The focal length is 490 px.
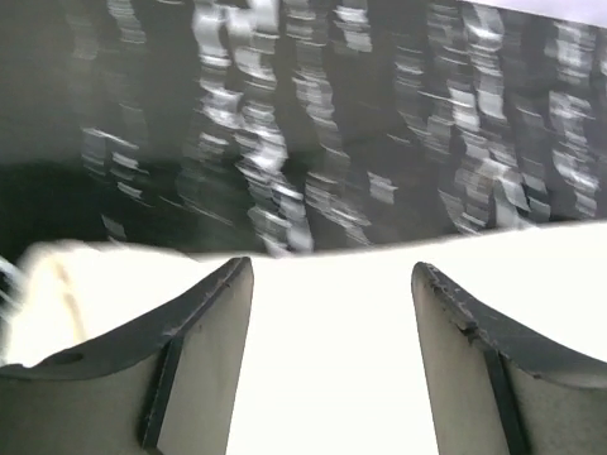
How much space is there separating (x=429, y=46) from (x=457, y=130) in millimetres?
64

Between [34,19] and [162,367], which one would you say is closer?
[162,367]

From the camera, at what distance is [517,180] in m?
0.389

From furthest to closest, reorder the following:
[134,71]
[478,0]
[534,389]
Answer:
[478,0], [134,71], [534,389]

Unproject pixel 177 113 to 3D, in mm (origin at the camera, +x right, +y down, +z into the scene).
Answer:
(-61, -56, 243)

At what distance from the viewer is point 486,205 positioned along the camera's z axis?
0.366m

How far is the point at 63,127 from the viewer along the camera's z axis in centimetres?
21.7

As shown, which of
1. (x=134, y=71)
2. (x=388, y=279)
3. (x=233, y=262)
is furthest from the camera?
(x=388, y=279)

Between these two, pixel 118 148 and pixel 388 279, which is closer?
pixel 118 148

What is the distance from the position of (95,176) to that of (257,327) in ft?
0.354

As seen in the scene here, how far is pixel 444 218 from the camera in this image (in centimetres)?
34.1

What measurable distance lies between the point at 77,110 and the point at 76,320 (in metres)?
0.090

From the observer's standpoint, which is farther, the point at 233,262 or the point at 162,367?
the point at 233,262

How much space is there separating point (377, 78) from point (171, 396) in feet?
0.883

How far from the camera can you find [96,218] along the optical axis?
0.222 meters

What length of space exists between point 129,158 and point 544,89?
0.359 meters

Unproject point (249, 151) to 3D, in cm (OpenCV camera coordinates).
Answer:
(-2.8, -4.1, 26.3)

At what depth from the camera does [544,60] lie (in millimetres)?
419

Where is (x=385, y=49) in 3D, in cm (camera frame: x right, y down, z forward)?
(5.4, -11.7, 31.7)

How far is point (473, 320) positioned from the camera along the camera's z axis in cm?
9.6

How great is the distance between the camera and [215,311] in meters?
0.110

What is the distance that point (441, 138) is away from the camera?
0.343 m
